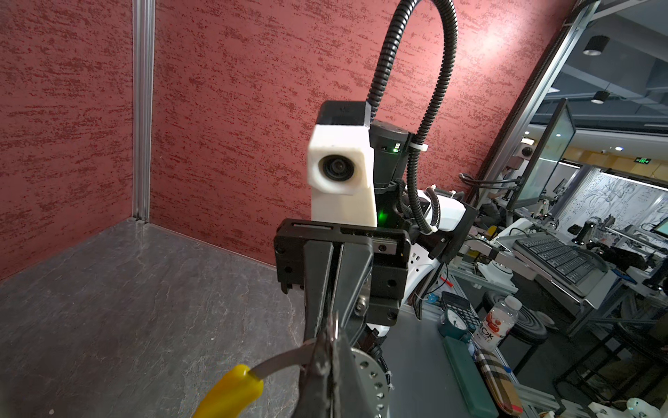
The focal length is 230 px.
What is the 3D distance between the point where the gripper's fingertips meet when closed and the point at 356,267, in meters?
0.06

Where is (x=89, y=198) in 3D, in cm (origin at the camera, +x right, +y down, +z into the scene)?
(-65.4, -2.3, 63.4)

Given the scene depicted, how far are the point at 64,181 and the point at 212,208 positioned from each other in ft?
1.13

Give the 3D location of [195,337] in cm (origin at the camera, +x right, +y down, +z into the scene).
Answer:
(-30.0, 26.8, 51.8)

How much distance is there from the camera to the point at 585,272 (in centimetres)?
56.5

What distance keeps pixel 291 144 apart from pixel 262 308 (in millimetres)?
445

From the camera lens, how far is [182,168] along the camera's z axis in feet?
2.52

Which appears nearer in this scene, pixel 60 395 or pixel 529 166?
pixel 60 395

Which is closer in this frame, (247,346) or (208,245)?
(247,346)

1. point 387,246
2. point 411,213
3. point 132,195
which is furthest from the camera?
point 132,195

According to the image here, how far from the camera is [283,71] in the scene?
646 mm

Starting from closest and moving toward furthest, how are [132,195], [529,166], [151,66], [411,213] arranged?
[411,213], [529,166], [151,66], [132,195]

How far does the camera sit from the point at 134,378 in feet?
1.39

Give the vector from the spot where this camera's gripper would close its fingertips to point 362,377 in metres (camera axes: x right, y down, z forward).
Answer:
(0.020, 0.047, 0.051)

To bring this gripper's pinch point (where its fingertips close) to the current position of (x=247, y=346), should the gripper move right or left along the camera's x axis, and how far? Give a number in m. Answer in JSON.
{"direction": "left", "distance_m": 0.193}

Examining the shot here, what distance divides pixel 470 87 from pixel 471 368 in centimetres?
72.3

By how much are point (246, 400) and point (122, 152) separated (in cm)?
85.9

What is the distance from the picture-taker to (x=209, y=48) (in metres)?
0.64

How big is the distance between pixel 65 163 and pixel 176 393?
549 mm

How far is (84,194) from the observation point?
0.62m

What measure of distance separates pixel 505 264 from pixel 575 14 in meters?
0.60

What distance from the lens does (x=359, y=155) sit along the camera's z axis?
0.409 feet

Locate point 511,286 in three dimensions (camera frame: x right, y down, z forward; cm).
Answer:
(90.0, 36.9, 116.9)

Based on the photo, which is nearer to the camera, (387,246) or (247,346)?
(387,246)

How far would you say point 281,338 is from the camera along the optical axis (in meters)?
0.58

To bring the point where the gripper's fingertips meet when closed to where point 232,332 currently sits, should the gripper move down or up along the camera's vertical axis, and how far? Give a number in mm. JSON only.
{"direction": "down", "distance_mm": 225}

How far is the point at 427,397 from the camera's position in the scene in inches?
22.57
